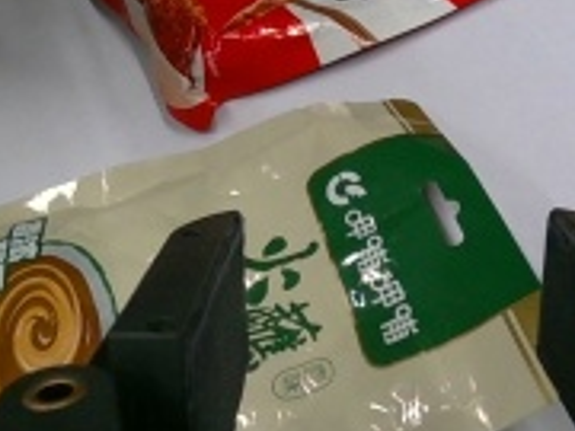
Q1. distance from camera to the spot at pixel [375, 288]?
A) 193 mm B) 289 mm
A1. A) 193 mm

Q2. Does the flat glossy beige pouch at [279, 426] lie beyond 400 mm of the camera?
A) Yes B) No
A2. B) No

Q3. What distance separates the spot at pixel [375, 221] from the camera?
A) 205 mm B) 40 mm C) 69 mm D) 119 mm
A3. A) 205 mm

